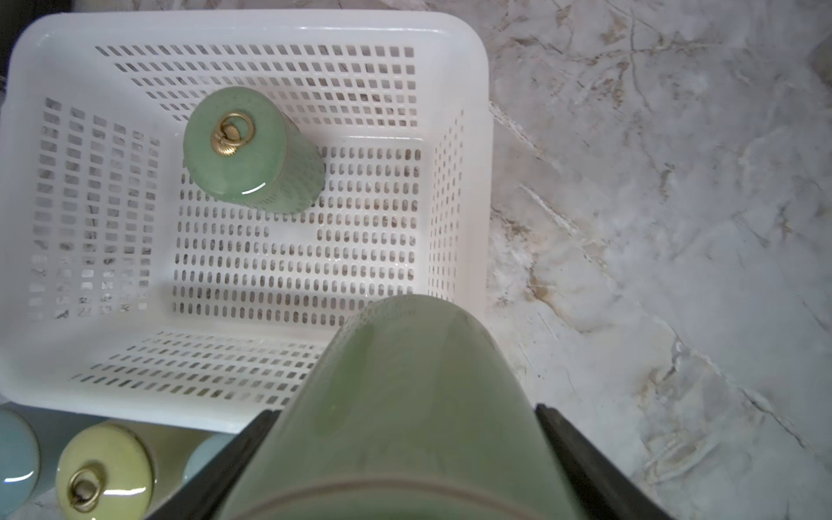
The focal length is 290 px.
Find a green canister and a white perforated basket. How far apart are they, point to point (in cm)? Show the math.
Green canister: pixel (252, 163), depth: about 20.4 cm
White perforated basket: pixel (177, 302), depth: about 30.5 cm
Difference in the image plane: about 16.9 cm
Depth difference = 30.5 - 20.4 = 10.1 cm
Straight-line distance = sqrt(difference in the image plane^2 + depth difference^2) = sqrt(16.9^2 + 10.1^2) = 19.7 cm
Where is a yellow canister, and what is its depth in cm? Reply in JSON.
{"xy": [122, 461], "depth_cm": 21.3}
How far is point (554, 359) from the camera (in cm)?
27.7
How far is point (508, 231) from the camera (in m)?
0.284
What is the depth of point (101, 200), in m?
0.259
